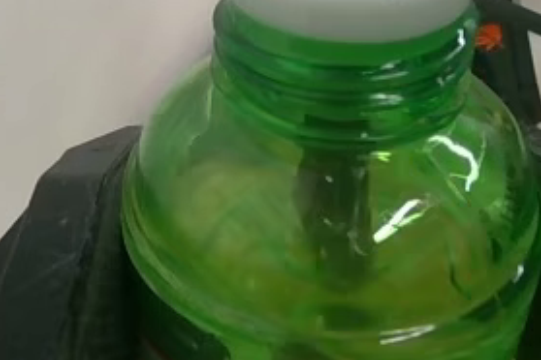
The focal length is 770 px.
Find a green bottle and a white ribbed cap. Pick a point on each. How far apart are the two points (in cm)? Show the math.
Green bottle: pixel (334, 210), depth ≈ 6.7 cm
White ribbed cap: pixel (398, 4), depth ≈ 6.2 cm
Gap in the image plane ≈ 1.8 cm
Depth gap = 6.7 - 6.2 = 0.5 cm
Distance = √(gap in the image plane² + depth gap²) = √(1.8² + 0.5²) = 1.9 cm
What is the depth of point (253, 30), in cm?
6.6
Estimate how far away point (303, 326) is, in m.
0.067
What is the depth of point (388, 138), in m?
0.067
